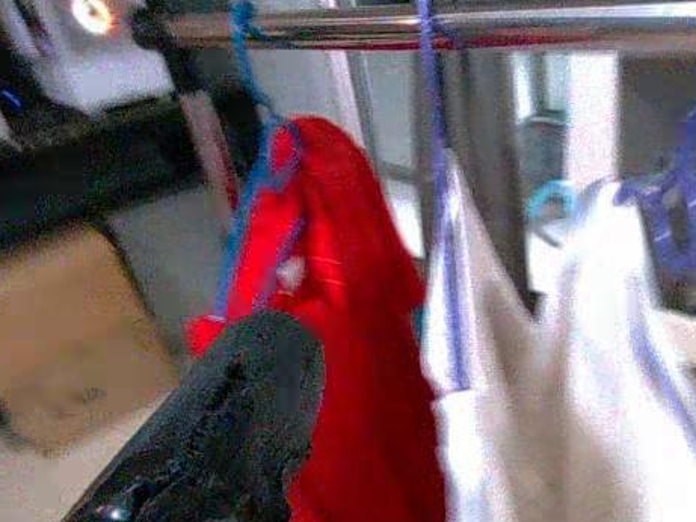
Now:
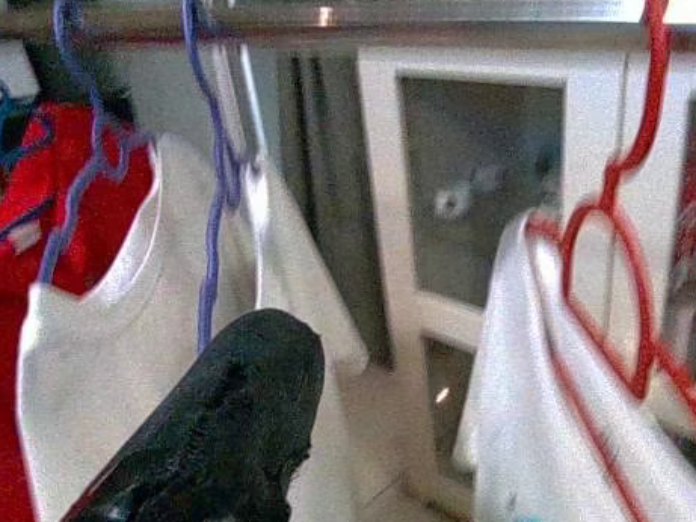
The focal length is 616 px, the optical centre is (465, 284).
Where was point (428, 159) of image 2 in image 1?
[641, 151]
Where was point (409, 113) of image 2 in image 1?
[629, 100]
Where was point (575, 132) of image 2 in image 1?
out of view
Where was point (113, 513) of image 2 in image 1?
on the gripper
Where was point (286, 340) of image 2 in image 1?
on the gripper
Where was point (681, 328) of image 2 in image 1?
out of view
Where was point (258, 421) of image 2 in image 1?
on the gripper
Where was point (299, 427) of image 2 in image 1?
on the gripper
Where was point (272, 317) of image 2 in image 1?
on the gripper
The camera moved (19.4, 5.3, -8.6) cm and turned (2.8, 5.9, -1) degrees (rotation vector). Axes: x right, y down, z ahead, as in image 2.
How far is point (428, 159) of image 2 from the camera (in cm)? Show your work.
In image 1: (641, 151)
Lens distortion: small
With the camera's turn undone = (641, 151) rotated by (-2.8, -5.9, 1) degrees = (575, 187)
Parallax in x = 575 - 428 = 147 px
Pixels from centre = 575 - 465 = 110 px
Depth = (focal length * move right - pixels from centre * move ahead) / parallax = (616 * 19.4 - 110 * (-8.6)) / 147 = (11950.4 - (-946)) / 147 = 12896.4 / 147 = 87.7 cm
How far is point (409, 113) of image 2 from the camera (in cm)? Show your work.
In image 1: (629, 100)
Lens distortion: small
With the camera's turn undone = (629, 100) rotated by (-2.8, -5.9, 1) degrees = (564, 138)
Parallax in x = 564 - 409 = 155 px
Pixels from centre = 564 - 465 = 99 px
Depth = (focal length * move right - pixels from centre * move ahead) / parallax = (616 * 19.4 - 99 * (-8.6)) / 155 = (11950.4 - (-851.4)) / 155 = 12801.8 / 155 = 82.6 cm
